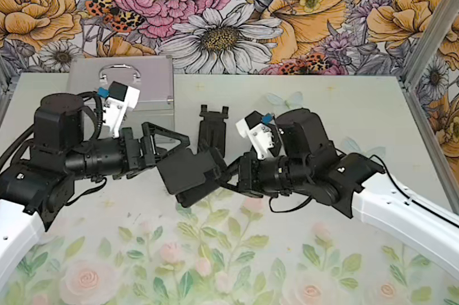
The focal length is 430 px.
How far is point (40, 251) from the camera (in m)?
0.910
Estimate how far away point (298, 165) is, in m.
0.669
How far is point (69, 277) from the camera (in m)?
0.878
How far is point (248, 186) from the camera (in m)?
0.686
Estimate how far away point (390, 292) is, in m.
0.859
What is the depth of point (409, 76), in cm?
126.2
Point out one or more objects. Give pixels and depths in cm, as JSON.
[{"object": "black folded phone stand front", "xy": [212, 131], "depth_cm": 102.9}]
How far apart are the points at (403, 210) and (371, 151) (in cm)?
58.9
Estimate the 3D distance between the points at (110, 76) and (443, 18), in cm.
85.7
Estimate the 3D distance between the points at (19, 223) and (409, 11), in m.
1.065
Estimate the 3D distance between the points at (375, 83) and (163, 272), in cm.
82.0
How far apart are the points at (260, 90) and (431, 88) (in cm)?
47.0
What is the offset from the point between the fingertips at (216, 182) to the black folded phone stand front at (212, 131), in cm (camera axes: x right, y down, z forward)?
0.5, -8.5, 24.2
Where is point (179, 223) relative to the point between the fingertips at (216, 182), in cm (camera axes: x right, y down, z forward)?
-7.4, 11.8, 16.6
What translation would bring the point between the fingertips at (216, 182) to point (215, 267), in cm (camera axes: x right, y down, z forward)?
0.3, 19.4, 10.4
